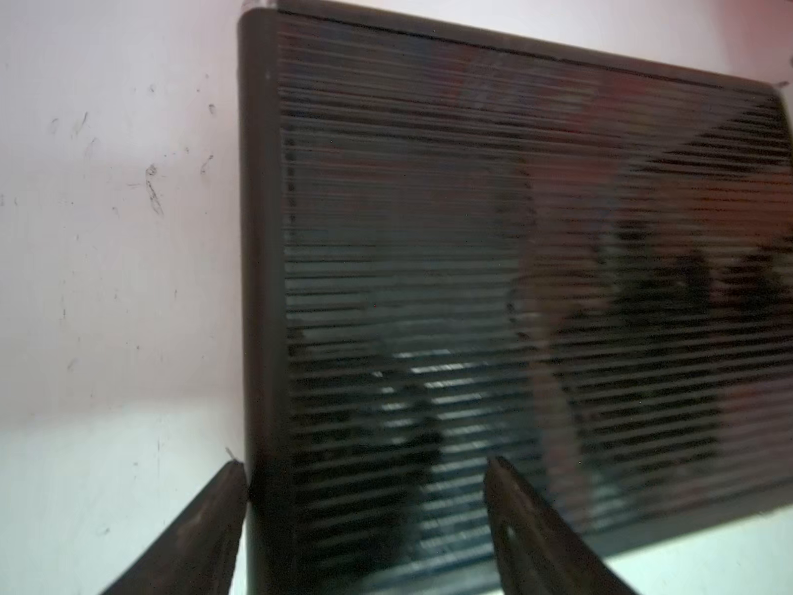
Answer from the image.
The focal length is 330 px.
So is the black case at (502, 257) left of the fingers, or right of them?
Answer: Right.
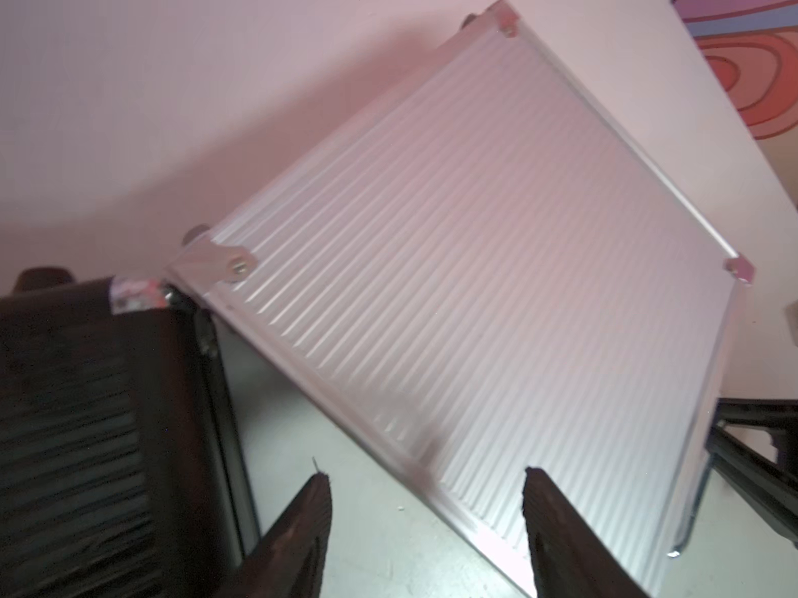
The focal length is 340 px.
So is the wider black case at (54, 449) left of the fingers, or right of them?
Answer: Left.
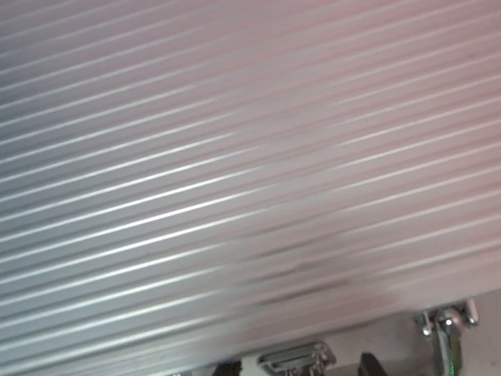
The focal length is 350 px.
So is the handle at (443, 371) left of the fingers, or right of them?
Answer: Right.
